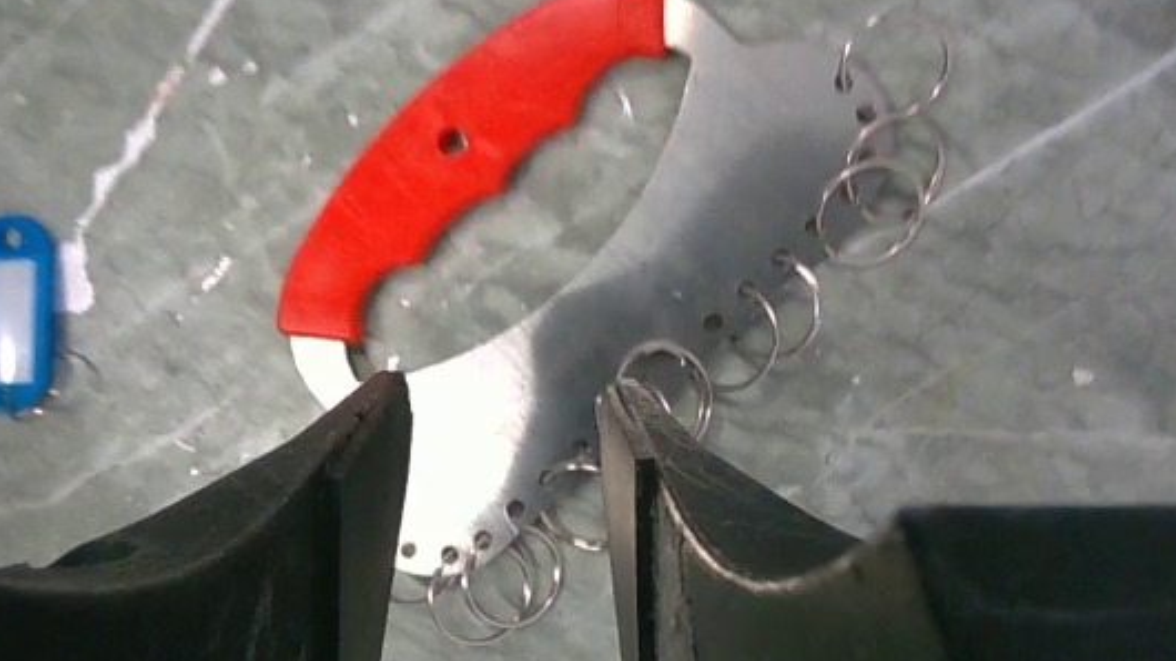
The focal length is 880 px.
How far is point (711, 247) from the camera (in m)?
0.197
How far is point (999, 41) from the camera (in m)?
0.190
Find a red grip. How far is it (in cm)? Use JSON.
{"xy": [449, 149], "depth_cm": 20.1}
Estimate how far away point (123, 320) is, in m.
0.213
